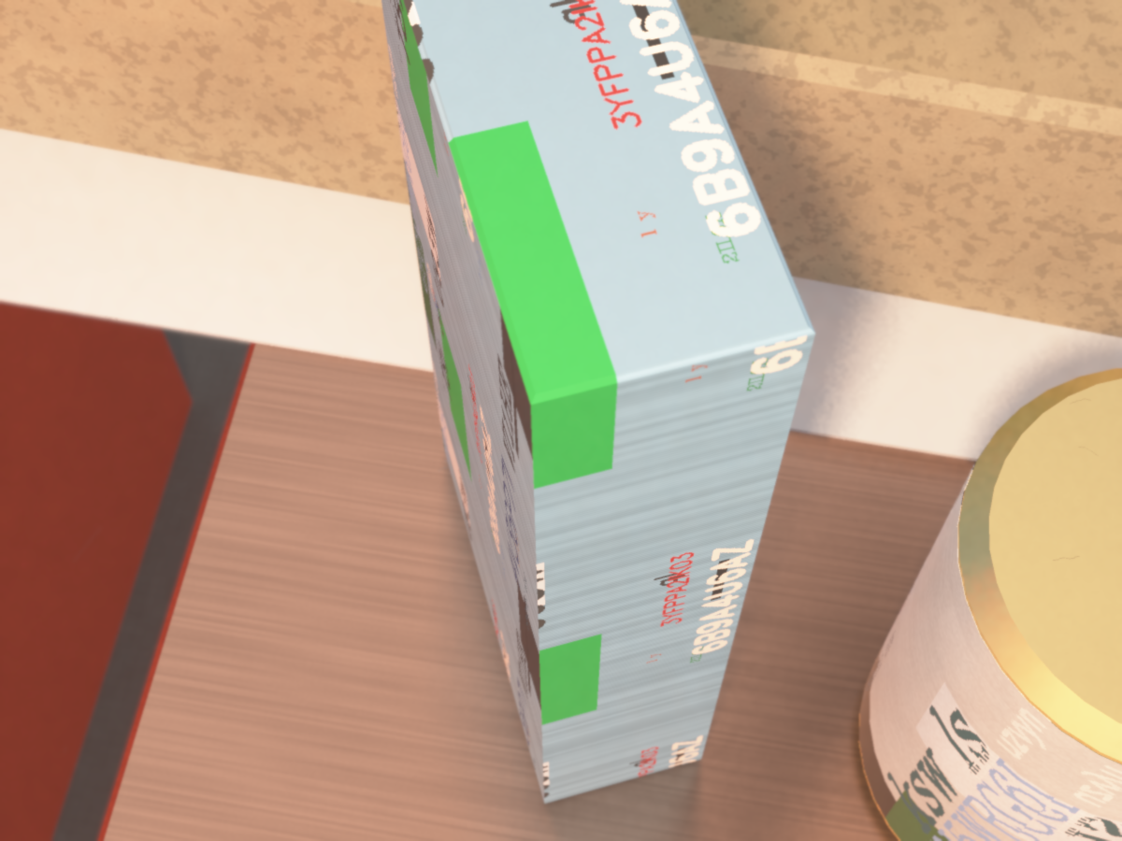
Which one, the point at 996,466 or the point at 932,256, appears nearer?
the point at 996,466

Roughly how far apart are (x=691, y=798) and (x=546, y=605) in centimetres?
12.1

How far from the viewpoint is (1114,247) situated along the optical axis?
0.38m

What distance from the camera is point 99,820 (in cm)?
114.2

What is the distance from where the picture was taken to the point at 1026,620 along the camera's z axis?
0.26 meters

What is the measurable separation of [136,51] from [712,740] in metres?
0.21

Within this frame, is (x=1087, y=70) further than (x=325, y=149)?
Yes

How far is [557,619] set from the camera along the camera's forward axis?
258mm

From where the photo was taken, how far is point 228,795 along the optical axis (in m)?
0.36

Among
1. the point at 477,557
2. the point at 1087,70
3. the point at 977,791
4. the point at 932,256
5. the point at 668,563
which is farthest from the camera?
the point at 1087,70

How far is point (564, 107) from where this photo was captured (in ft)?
0.70

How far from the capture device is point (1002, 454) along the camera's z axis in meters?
0.27

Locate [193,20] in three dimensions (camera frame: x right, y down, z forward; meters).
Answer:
(-0.086, -0.093, 0.380)

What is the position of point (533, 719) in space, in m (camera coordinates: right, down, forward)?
(-0.005, 0.059, 0.323)

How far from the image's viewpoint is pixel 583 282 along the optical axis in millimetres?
200

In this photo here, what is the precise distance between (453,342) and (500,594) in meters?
0.07

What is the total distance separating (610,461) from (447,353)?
9.8 centimetres
